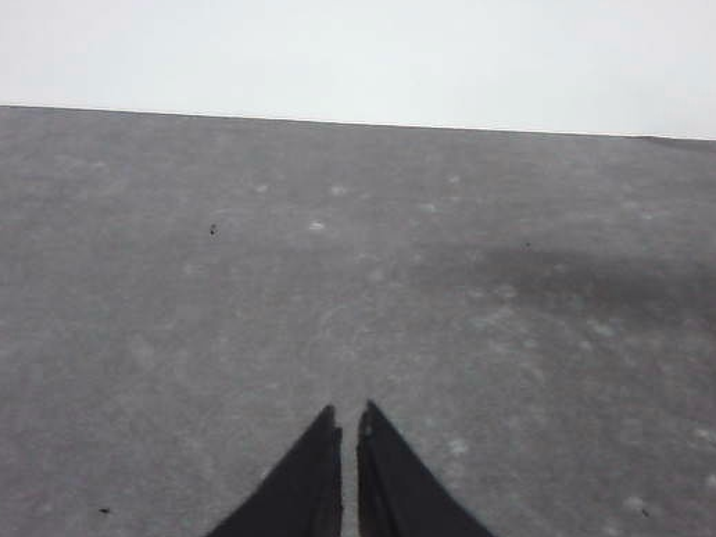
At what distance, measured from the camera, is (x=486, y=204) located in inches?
21.36

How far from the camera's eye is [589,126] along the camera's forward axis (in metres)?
0.725

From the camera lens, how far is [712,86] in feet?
2.324

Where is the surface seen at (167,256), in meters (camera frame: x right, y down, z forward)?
(-0.129, -0.008, 0.425)

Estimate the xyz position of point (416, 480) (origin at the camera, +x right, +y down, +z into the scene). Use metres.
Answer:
(0.009, 0.032, 0.094)

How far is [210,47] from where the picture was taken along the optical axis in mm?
660

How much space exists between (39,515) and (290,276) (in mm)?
209

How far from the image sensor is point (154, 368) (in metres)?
0.324

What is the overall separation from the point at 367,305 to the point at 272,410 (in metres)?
0.109

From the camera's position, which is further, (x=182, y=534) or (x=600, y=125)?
(x=600, y=125)

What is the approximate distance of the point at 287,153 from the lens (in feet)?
2.027

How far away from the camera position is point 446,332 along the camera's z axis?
37.1cm

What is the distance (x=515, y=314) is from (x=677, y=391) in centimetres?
9.8

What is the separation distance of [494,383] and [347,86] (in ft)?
1.465

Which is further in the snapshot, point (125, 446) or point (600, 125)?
point (600, 125)

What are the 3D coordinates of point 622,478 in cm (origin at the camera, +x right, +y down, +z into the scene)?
(11.7, 9.3, 28.2)

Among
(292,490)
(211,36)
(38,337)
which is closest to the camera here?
(292,490)

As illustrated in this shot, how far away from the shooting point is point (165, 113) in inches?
27.38

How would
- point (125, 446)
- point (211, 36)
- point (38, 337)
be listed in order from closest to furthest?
1. point (125, 446)
2. point (38, 337)
3. point (211, 36)

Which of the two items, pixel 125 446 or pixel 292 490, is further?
pixel 125 446

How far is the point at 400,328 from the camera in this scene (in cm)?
37.1

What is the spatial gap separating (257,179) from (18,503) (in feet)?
1.160

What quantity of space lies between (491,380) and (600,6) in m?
0.496
